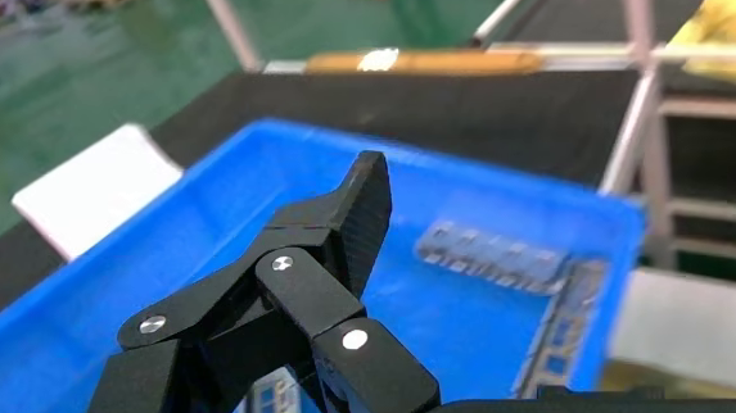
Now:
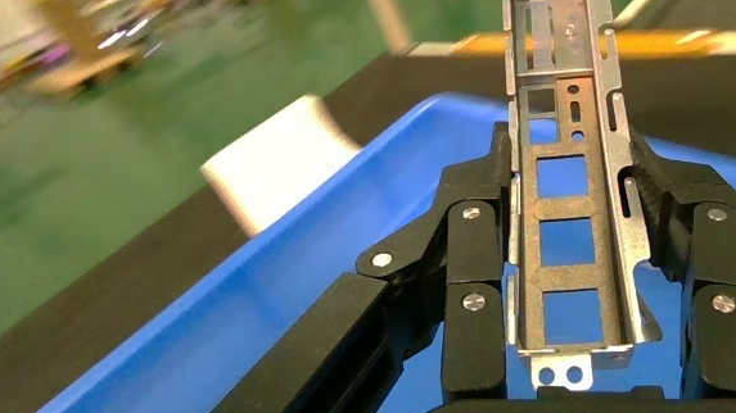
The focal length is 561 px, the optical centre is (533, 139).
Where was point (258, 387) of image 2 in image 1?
on the gripper
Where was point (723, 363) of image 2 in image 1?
on the gripper
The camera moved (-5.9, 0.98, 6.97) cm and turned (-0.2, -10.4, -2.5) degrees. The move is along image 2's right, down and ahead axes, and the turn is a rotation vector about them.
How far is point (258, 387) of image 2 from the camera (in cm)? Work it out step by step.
Same point in image 1: it moves with the camera, so can't triangulate
Estimated depth ≈ 7.8 cm
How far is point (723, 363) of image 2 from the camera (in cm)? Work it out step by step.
Same point in image 1: it moves with the camera, so can't triangulate
Estimated depth ≈ 8.1 cm
